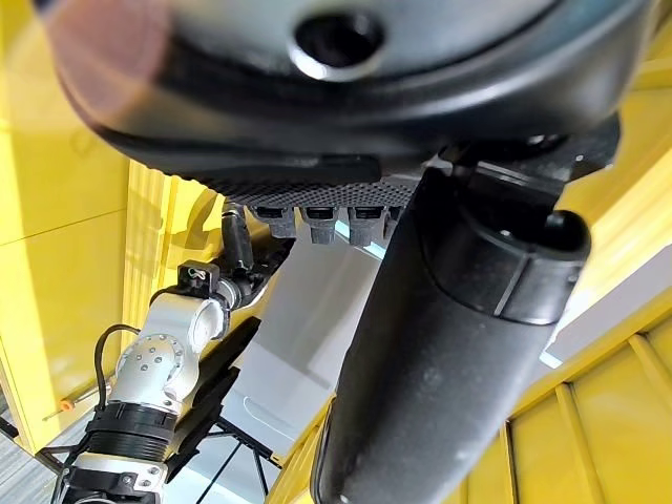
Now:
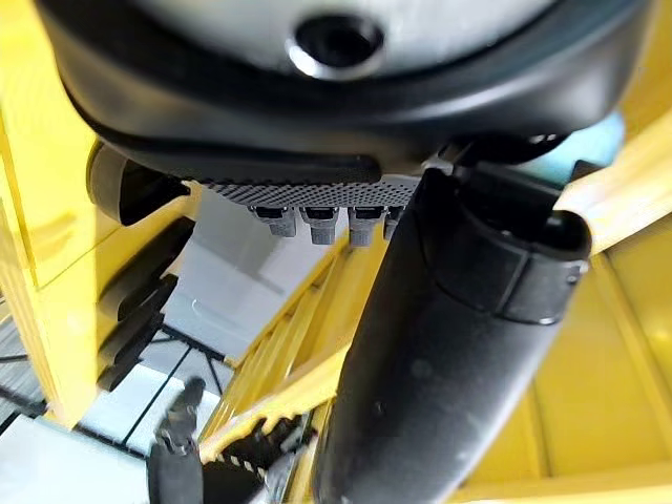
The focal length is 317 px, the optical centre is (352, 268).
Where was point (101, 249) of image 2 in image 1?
hidden
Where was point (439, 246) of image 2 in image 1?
on the gripper
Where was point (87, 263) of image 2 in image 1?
hidden
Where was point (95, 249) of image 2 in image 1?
hidden
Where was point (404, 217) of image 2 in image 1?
on the gripper
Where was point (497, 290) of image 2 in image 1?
on the gripper
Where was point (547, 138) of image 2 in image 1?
on the gripper
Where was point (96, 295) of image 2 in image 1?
hidden
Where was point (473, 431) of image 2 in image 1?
on the gripper
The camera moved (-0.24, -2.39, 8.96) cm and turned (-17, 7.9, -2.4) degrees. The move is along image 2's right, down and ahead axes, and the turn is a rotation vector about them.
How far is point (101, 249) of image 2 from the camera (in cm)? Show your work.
Same point in image 1: hidden, so can't triangulate
Depth ~ 52.7 cm
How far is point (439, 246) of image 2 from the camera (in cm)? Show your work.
Same point in image 1: it moves with the camera, so can't triangulate
Depth ~ 5.6 cm
